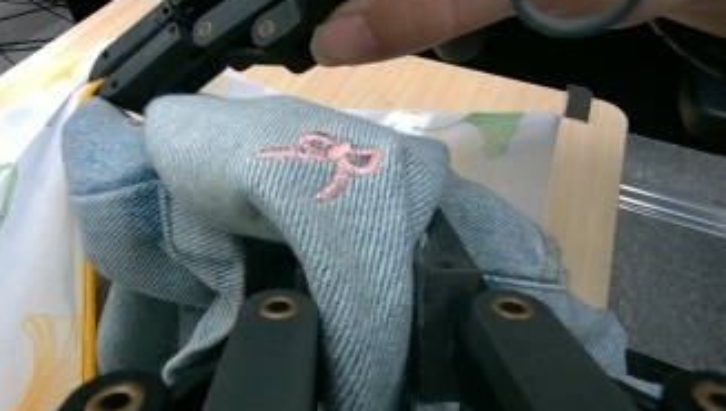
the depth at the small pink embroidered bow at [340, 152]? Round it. approximately 9 centimeters
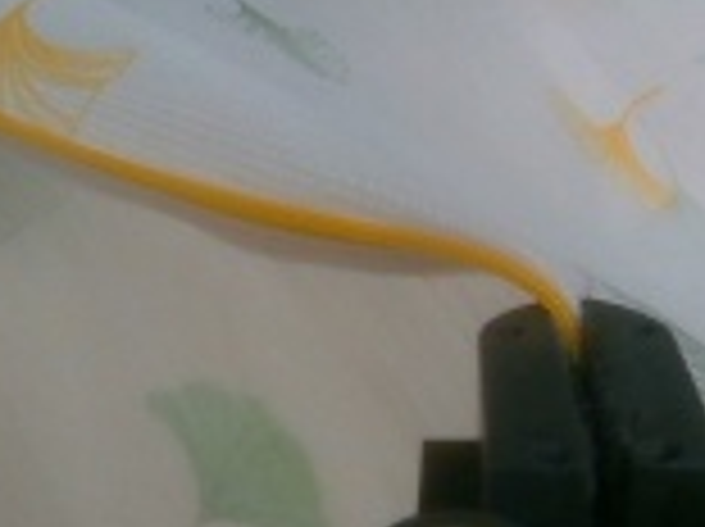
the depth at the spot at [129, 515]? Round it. approximately 23 centimeters
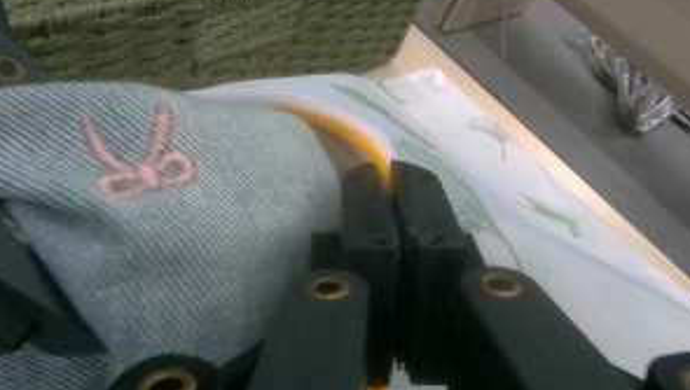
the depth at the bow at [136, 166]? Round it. approximately 9 centimeters
